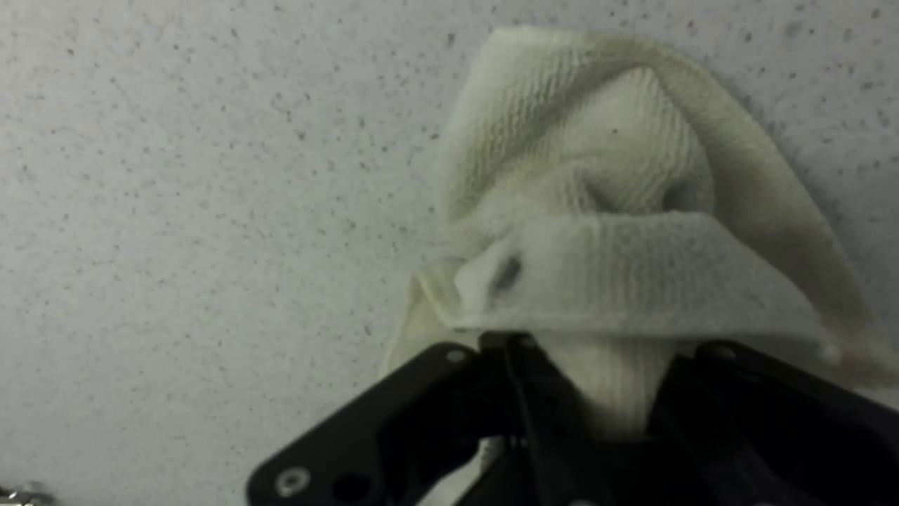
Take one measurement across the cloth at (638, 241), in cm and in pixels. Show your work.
Actual span ~ 13.3 cm
Endpoints: (440, 192), (863, 297)
Span in pixels = sqrt((863 - 440)**2 + (297 - 192)**2) = 436 px
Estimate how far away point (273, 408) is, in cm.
22.7
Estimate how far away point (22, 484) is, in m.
0.29
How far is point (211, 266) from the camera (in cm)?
19.4
